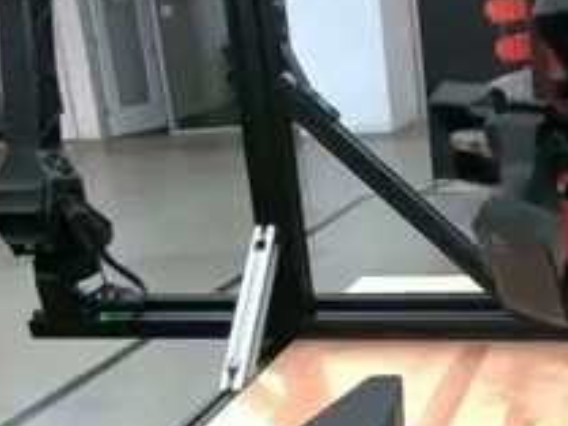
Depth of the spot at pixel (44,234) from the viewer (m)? About 0.856 meters from the camera.
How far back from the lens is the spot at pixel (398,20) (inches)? Estimated at 198.6 inches.
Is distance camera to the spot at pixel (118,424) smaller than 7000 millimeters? Yes
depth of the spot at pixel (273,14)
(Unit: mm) Depth: 738 millimeters.
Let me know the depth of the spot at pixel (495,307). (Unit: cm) The depth is 74.8 centimeters.
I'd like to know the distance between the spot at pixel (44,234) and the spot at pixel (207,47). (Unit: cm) About 454.6 centimeters apart.
